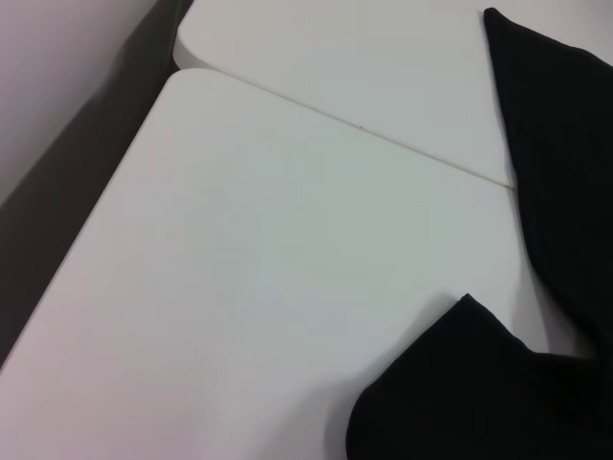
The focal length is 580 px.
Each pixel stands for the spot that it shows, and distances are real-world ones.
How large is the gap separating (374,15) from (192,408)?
0.381m

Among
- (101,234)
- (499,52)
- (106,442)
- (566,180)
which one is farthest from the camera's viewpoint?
(499,52)

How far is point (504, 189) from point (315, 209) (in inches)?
5.92

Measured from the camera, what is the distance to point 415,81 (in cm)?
44.1

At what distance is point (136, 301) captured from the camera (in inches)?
9.41

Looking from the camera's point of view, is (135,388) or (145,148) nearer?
(135,388)

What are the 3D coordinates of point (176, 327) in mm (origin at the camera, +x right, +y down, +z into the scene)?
(-50, 38, 238)

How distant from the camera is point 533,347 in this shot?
12.03 inches

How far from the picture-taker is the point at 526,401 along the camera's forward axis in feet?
0.915

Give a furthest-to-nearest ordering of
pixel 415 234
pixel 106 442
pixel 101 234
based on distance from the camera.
pixel 415 234 > pixel 101 234 > pixel 106 442

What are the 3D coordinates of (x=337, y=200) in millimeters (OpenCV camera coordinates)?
(21, -18, 325)

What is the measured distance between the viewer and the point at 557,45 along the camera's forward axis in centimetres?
57.5

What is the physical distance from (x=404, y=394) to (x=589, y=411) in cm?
10.0

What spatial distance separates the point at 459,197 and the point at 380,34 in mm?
176

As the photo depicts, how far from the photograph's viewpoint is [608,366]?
0.965 ft

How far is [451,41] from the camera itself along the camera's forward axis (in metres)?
0.513

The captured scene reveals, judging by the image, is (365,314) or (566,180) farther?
(566,180)

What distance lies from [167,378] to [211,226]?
82mm

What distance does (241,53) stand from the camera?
0.381 m

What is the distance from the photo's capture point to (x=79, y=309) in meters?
0.228

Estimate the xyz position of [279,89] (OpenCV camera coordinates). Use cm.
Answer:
(-1.3, -9.1, 37.0)

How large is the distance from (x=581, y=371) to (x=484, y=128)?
0.200m

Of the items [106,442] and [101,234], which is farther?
[101,234]
